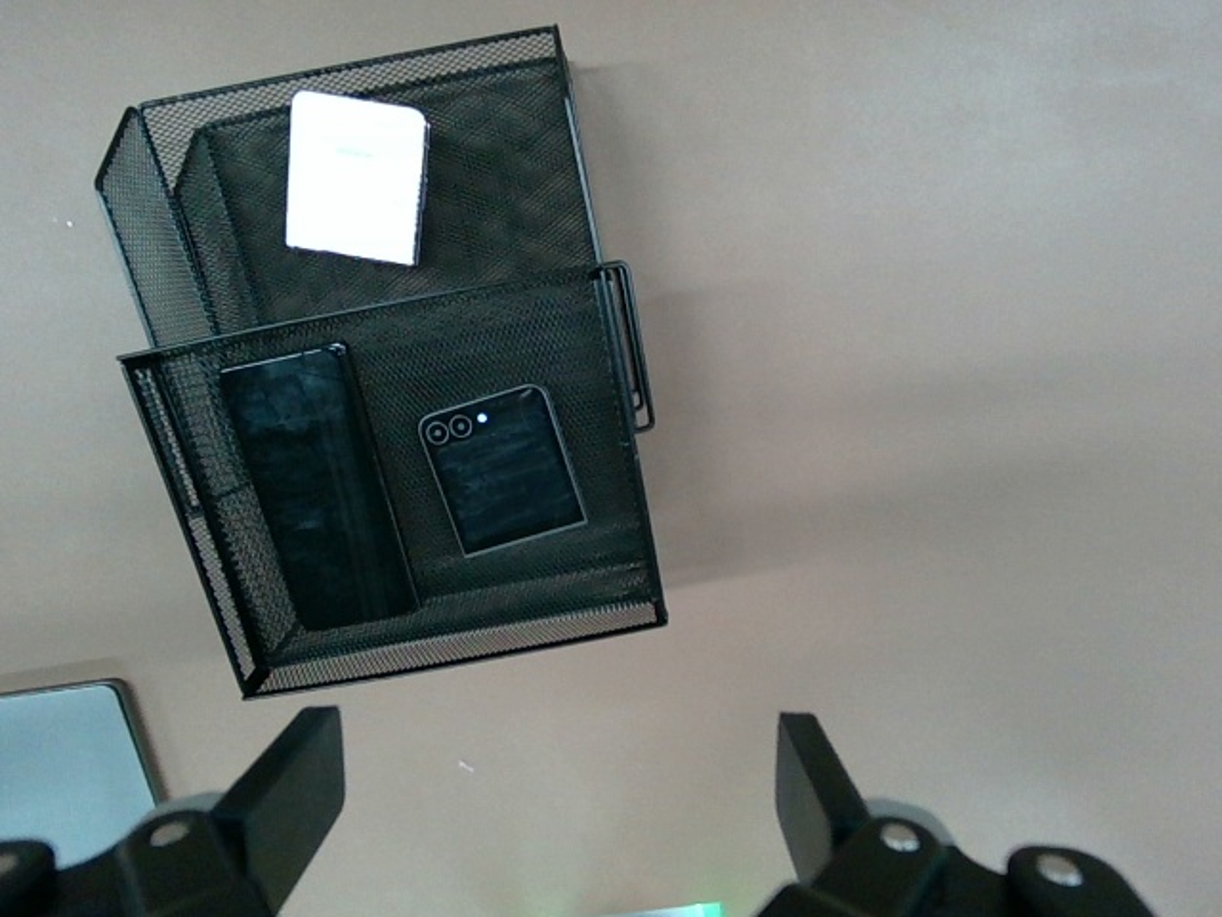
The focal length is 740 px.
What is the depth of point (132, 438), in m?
0.531
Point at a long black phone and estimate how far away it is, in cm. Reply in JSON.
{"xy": [314, 488], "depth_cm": 40.0}
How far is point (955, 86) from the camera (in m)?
0.487
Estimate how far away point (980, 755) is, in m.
0.620
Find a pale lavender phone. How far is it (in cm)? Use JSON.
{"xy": [356, 174], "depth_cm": 41.5}
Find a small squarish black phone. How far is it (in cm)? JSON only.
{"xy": [503, 469], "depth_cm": 40.5}
